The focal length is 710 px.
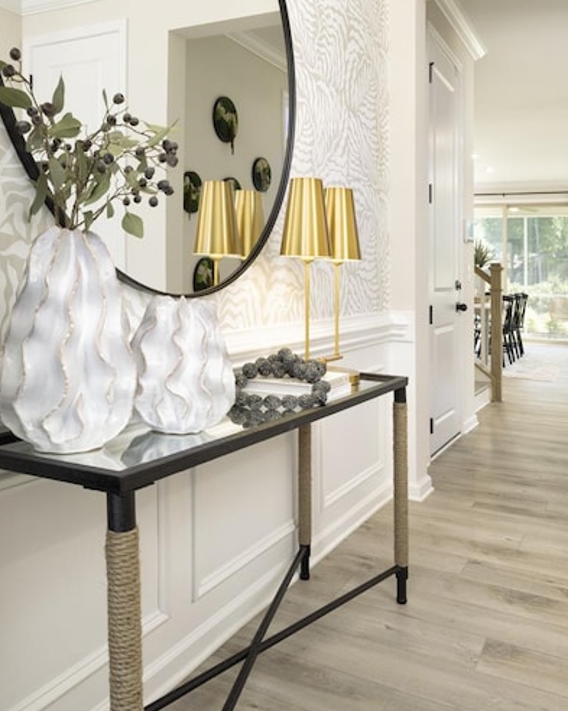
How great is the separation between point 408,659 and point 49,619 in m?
1.00

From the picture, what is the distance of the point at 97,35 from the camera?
1411mm

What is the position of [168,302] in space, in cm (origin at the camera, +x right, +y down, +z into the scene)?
(-22, -10, 137)

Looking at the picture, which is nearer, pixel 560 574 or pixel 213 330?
pixel 213 330

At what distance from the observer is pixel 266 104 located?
81.7 inches

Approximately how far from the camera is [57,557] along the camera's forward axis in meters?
1.47

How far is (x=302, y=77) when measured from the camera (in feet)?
7.74

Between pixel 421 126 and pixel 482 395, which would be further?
pixel 482 395

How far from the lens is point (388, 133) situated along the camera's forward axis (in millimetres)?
3264

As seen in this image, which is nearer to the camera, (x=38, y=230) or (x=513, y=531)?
(x=38, y=230)

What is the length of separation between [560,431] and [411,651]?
327 cm

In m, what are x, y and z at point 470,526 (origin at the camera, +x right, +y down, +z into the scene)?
(0.75, 0.68, 3.03)

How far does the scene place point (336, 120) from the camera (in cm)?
265

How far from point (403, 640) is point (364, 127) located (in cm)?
195

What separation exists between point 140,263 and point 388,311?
75.2 inches

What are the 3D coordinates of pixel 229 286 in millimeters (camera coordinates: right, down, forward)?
(-155, -196, 1999)

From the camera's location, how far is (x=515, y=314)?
31.8 ft

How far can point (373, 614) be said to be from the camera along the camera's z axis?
2.25 meters

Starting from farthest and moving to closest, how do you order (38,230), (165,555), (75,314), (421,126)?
1. (421,126)
2. (165,555)
3. (38,230)
4. (75,314)

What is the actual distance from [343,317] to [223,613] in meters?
1.20

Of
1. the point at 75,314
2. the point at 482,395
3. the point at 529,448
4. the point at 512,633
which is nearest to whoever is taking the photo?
the point at 75,314

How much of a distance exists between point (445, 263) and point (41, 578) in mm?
3258

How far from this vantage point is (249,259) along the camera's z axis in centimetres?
205
